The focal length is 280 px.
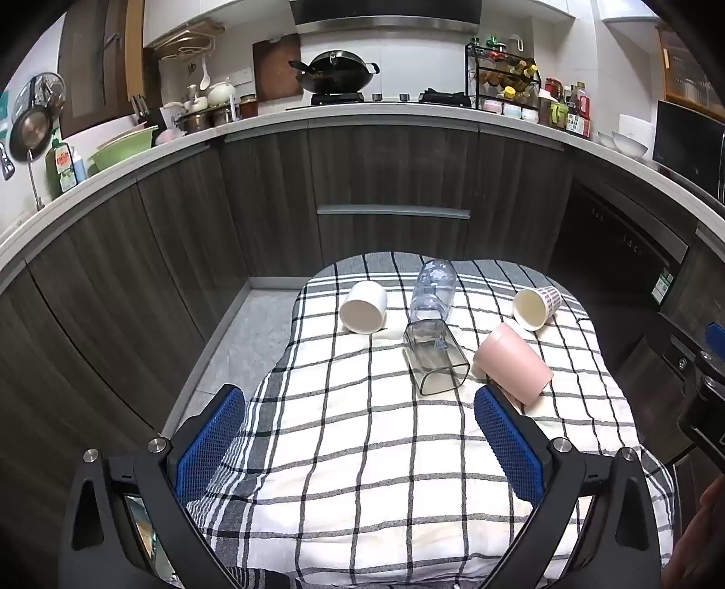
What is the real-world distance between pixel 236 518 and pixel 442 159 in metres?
1.07

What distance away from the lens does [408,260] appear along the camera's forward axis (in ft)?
2.00

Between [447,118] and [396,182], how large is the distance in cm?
30.9

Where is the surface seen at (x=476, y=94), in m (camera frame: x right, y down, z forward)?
(0.528, -0.967, 0.902)

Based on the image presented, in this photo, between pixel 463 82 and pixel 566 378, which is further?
pixel 463 82

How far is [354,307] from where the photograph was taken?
415 millimetres

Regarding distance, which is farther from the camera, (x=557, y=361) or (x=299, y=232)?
(x=299, y=232)

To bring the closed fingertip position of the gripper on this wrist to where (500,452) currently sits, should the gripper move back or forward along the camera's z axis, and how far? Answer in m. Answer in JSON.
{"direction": "back", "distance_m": 0.049}

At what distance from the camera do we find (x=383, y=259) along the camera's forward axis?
61.3 cm

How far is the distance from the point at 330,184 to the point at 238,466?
37.11 inches

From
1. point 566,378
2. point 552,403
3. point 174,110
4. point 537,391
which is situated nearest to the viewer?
point 537,391

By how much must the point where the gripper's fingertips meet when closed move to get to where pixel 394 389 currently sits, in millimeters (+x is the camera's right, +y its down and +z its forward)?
(48, 76, 233)

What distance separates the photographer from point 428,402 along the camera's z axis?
34.5cm

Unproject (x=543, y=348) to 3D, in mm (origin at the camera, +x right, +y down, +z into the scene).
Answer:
(312, 70, 395)

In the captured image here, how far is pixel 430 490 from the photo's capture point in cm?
25.3

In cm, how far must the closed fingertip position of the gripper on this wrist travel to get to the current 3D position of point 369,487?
21.0

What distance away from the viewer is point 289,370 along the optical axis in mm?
392

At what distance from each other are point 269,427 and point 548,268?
122.1 cm

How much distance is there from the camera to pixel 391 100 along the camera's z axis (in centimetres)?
83.4

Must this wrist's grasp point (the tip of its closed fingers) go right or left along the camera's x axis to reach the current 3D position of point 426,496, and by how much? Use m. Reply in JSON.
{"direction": "right", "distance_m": 0.074}

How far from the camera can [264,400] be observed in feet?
1.16

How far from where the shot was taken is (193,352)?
879mm

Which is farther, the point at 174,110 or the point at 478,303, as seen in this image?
the point at 174,110

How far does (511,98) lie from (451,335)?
124.9cm

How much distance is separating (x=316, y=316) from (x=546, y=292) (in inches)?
16.10

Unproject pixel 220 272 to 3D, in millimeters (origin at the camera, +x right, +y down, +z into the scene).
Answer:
(-568, -144, 1039)

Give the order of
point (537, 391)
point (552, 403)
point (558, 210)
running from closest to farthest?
point (537, 391)
point (552, 403)
point (558, 210)
